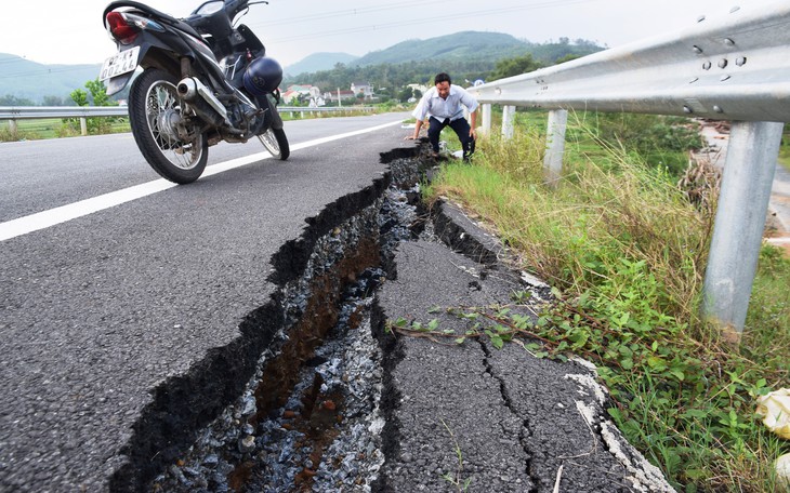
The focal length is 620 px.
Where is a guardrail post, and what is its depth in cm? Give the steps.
Pixel: (739, 223)
Endpoints: (726, 333), (759, 123)
Apparent size = √((759 − 726)² + (333 − 123)²) = 213 px
Real size ≈ 63.9 cm
Distance = focal length × real size / apparent size = 620 × 63.9 / 213 = 186.0 cm
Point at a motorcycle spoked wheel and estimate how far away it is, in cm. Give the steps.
Pixel: (163, 128)
Endpoints: (141, 74), (188, 182)
Apparent size = √((188 − 141)² + (182 − 74)²) = 118 px
Real size ≈ 59.0 cm
Distance = focal length × real size / apparent size = 620 × 59.0 / 118 = 310.0 cm
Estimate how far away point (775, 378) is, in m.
1.853
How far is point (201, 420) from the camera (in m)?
1.652
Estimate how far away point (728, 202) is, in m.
1.875
